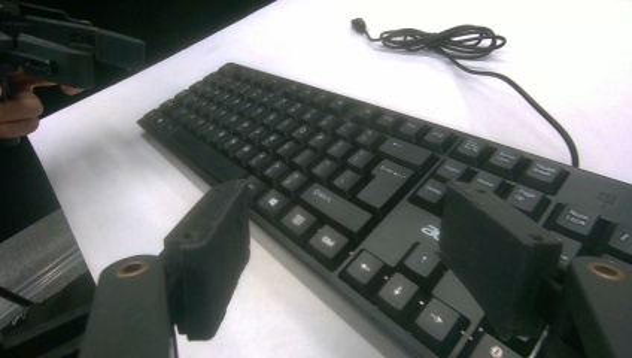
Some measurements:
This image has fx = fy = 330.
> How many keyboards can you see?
One
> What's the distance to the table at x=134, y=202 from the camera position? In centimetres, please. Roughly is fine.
26 centimeters
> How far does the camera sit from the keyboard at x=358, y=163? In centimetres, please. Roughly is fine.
20 centimeters
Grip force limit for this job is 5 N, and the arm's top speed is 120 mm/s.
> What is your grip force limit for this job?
My grip force limit for this job is 5 N.
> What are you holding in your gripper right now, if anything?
Nothing, the gripper is open
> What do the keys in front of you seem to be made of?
Black plastic
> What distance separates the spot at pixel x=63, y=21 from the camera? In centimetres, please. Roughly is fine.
26 centimeters
